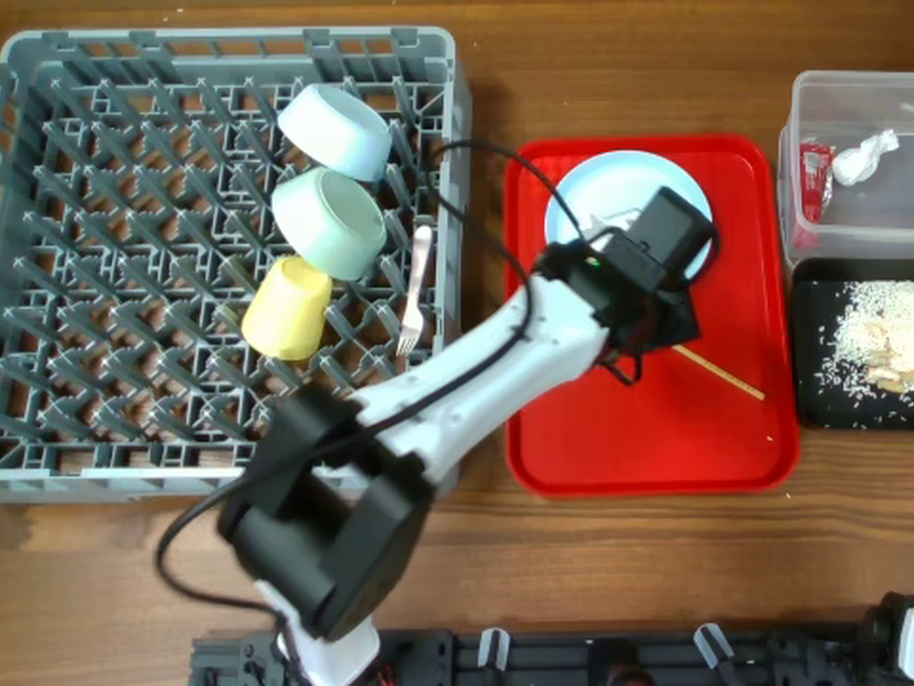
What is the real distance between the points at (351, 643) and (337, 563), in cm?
20.9
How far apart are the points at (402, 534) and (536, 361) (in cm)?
13.8
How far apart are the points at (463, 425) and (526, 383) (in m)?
0.057
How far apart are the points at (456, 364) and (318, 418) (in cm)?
8.6
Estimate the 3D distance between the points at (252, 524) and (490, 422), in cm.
14.0
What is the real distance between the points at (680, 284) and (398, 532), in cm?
39.7
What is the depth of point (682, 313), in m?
0.751
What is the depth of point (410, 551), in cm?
47.0
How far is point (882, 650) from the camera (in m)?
0.710
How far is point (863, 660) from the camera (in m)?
0.732
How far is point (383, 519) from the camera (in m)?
0.429
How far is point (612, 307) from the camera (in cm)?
56.8
